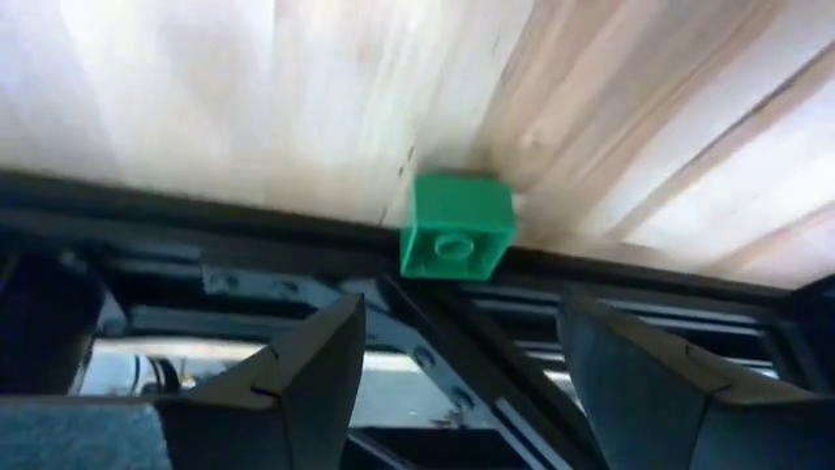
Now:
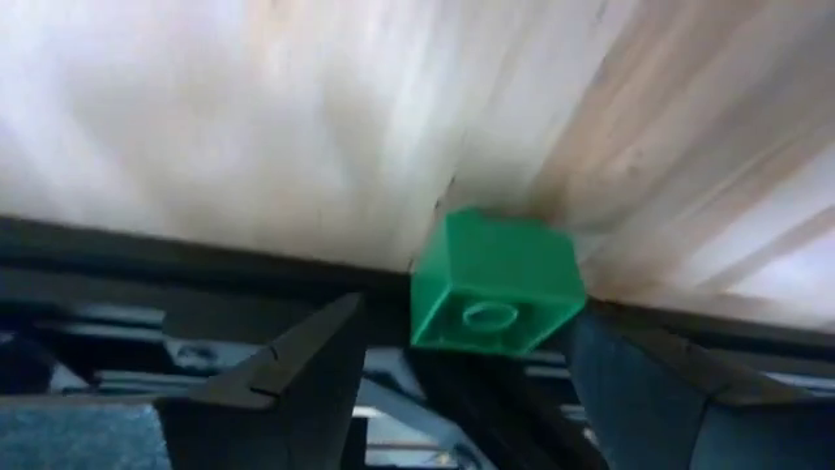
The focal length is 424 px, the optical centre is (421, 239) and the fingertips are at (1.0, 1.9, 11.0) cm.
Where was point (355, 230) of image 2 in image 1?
[341, 191]
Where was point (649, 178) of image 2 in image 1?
[548, 150]
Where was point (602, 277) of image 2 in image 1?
[528, 229]
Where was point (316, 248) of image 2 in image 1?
[312, 206]
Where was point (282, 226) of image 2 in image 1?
[287, 189]
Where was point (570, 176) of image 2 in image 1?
[494, 148]
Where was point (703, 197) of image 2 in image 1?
[589, 166]
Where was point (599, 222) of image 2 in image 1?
[519, 185]
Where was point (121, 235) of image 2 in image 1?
[165, 194]
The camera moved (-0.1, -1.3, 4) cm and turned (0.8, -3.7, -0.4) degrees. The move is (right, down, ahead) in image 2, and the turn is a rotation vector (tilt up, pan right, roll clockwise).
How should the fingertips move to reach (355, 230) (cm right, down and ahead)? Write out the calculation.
In image 1: (341, 191)
Lens distortion: small
With the camera's turn undone = (341, 191) rotated by (-0.8, 3.7, 0.4) degrees = (369, 197)
Disparity in y = 197 - 230 = -33 px
Pixels from centre = 197 - 239 = -42 px
Depth = (focal length × move down - pixels from centre × move ahead) / disparity = (424 × (-1.3) - (-42) × 4) / (-33) = (-551.2 - (-168)) / (-33) = -383.2 / (-33) = 11.6 cm
Right of the camera = (x - centre x) × depth / focal length = (355 - 421) × 11.6 / 424 = -1.8 cm
Down from the camera = (y - centre y) × depth / focal length = (230 - 239) × 11.6 / 424 = -0.2 cm
Offset = (right, down, depth) - fingertips = (-1.8, -0.2, 11.6) - (1.0, 1.9, 11.0) = (-2.8, -2.1, 0.6) cm
Between the fingers? no
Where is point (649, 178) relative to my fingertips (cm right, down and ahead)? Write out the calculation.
In image 1: (548, 150)
Lens distortion: small
With the camera's turn undone = (548, 150) rotated by (-0.8, 3.7, 0.4) degrees = (579, 155)
Disparity in x = 579 - 649 = -70 px
Pixels from centre = 579 - 421 = 158 px
Depth = (focal length × move right - pixels from centre × move ahead) / disparity = (424 × (-0.1) - 158 × 4) / (-70) = (-42.4 - 632) / (-70) = -674.4 / (-70) = 9.6 cm
Right of the camera = (x - centre x) × depth / focal length = (649 - 421) × 9.6 / 424 = 5.2 cm
Down from the camera = (y - centre y) × depth / focal length = (178 - 239) × 9.6 / 424 = -1.4 cm
Offset = (right, down, depth) - fingertips = (5.2, -1.4, 9.6) - (1.0, 1.9, 11.0) = (4.2, -3.3, -1.4) cm
Between the fingers? no
